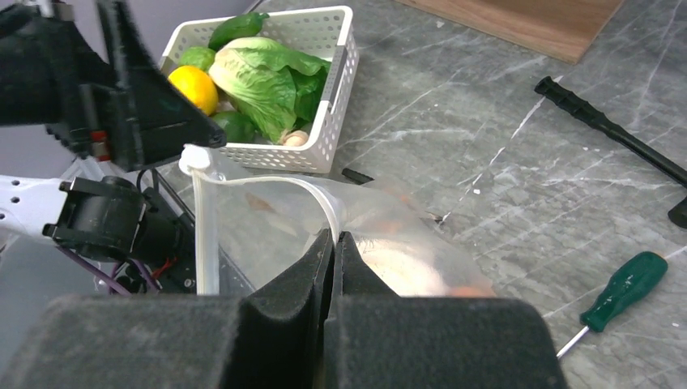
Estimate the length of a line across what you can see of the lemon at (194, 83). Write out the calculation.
Actual span ≈ 6.7 cm
Edges: (178, 68), (217, 105)
Span in pixels = √((217 − 178)² + (105 − 68)²) = 54 px
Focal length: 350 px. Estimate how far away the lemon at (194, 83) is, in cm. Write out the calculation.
Depth = focal length × actual span / span in pixels = 350 × 6.7 / 54 = 43.4 cm
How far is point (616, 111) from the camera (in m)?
0.38
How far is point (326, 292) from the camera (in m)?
0.09
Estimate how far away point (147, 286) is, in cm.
46.2
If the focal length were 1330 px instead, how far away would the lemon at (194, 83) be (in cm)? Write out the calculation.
Depth = focal length × actual span / span in pixels = 1330 × 6.7 / 54 = 165.0 cm
